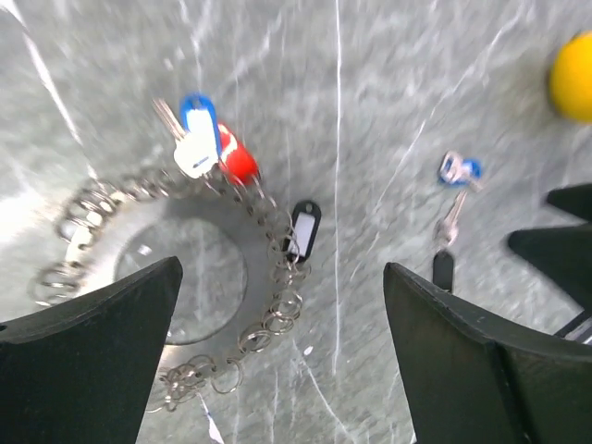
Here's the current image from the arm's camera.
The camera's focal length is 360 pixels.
Input: If the white-tagged key at <196, 153> were mistakenly moved to exactly where the yellow lemon is, would it shift to the right or left?
Output: Right.
Input: Tap the white-tagged key at <196, 153> on its left side, camera view. Does the white-tagged key at <196, 153> end up farther or closer, relative to the yellow lemon?
Output: Closer.
Input: Scanning the photo bottom row first and moving up, which gets encountered earlier, the yellow lemon or the white-tagged key at <196, 153>?
Output: The white-tagged key.
